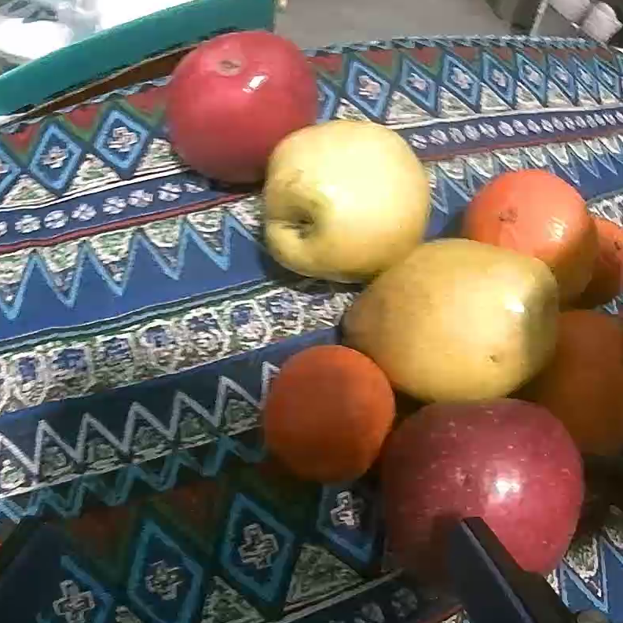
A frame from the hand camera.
Going straight to the yellow pear-like fruit at [347, 205] from the red apple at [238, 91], does the wrist move toward the image's left or right side?
=> right
If someone looked at this image through the back of the sheet, on which side of the yellow pear-like fruit at [347, 205] would they see the red apple, right or left?
=> right
